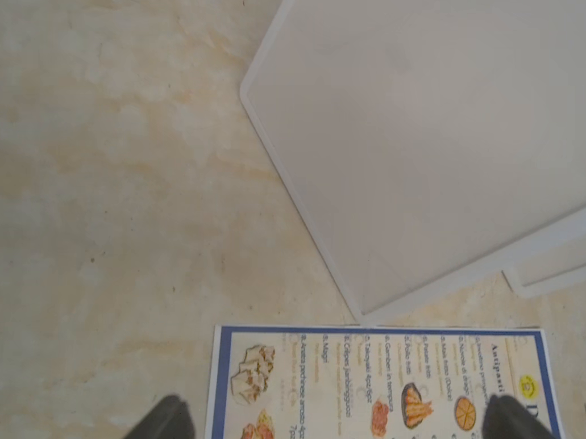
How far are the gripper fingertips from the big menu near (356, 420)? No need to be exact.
0.21m
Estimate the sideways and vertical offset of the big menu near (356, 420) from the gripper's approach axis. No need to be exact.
right by 0.02m, down by 0.18m
